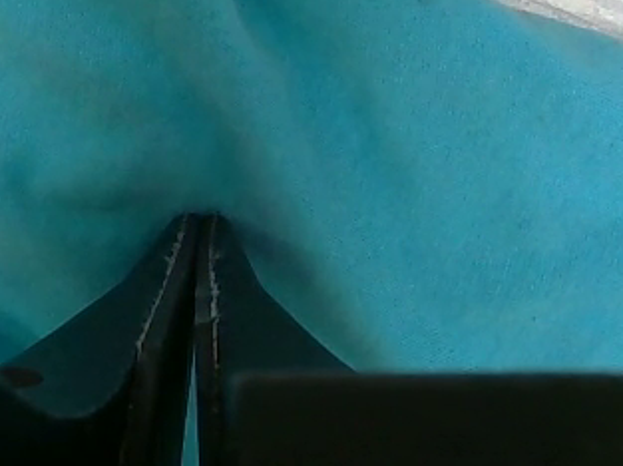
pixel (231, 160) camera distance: 5 inches
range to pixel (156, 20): 5 inches
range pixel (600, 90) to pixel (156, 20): 3 inches
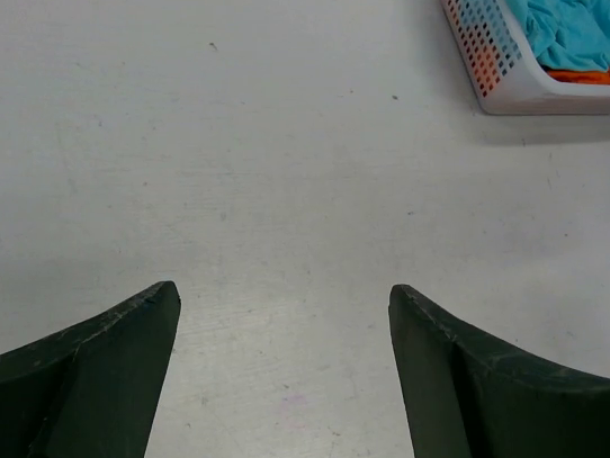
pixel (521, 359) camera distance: 3 inches
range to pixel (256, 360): 14 inches
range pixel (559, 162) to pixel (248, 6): 17 inches
